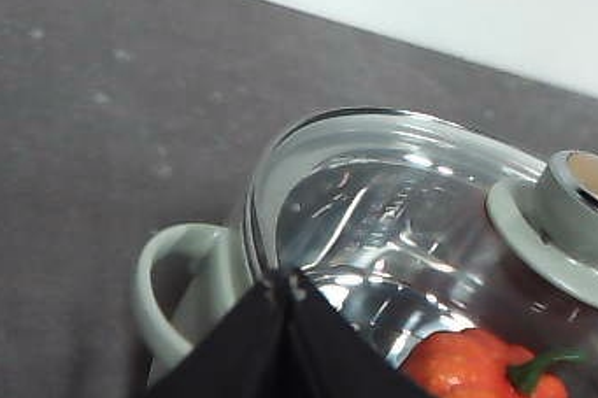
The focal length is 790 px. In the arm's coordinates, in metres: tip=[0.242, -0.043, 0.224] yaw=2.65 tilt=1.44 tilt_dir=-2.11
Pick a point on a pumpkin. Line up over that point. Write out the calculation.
Pumpkin: at (493, 386)
Spot straight below the gripper: below the picture
Gap right in the picture ≈ 0.134 m
Gap up in the picture ≈ 0.126 m
Picture right, in the arm's axes = (cos(yaw), sin(yaw)) = (cos(2.65), sin(2.65)) = (-0.882, 0.472)
Picture up, in the arm's axes = (-sin(yaw), cos(yaw)) = (-0.472, -0.882)
Move = gap right × picture right + gap up × picture up = 0.134 × (-0.882, 0.472) + 0.126 × (-0.472, -0.882) = (-0.178, -0.048) m
Target = tip + move = (0.242, -0.043) + (-0.178, -0.048) = (0.064, -0.091) m
Distance to move = √((-0.178)² + (-0.048)²) = 0.184 m
Lined up before moving (within 0.02 m)? 0.184 ≥ 0.02, so no
